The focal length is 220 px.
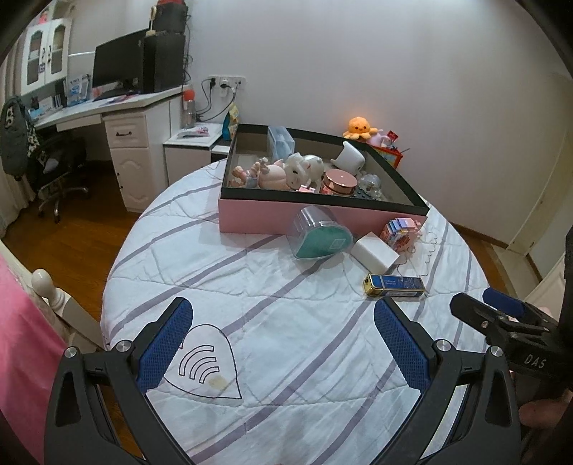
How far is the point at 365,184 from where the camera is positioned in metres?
0.34

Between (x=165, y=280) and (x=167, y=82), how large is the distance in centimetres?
129.5

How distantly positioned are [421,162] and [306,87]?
998 millimetres

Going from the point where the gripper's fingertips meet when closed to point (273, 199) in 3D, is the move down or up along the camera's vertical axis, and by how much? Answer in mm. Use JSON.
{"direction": "up", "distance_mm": 71}

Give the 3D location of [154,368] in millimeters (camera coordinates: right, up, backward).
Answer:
(-48, -51, -62)

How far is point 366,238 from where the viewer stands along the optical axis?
25.1 centimetres

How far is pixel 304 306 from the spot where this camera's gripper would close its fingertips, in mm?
73

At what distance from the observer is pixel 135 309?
155 millimetres

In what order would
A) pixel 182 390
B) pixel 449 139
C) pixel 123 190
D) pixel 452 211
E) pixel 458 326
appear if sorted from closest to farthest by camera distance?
pixel 182 390 → pixel 458 326 → pixel 123 190 → pixel 449 139 → pixel 452 211

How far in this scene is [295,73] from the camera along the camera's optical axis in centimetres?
107.2

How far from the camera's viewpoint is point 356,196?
1.032 feet

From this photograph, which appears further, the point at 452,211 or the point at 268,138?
the point at 452,211

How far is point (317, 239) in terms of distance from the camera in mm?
216

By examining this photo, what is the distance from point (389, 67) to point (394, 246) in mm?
1375

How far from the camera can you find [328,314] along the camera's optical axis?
7.48 inches

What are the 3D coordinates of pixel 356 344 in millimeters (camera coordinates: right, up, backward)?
(67, -97, -170)

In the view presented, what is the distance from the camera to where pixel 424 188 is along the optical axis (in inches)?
59.12

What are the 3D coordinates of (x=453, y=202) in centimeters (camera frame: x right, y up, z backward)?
(157.0, 29.8, -153.9)

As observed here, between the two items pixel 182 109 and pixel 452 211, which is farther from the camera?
pixel 452 211

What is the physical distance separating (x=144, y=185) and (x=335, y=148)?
3.660 ft

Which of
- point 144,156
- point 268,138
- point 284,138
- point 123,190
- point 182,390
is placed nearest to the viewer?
point 182,390

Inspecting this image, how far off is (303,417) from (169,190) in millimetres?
317

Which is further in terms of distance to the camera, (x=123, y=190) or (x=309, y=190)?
(x=123, y=190)

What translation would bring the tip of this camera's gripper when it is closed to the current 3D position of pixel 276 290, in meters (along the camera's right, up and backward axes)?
(-0.004, -0.017, -0.071)

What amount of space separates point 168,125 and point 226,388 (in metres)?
1.31

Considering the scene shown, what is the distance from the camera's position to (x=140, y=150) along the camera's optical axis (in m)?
0.92

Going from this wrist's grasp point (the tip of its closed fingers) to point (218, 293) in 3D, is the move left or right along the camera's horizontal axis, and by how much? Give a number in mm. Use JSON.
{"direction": "left", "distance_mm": 55}
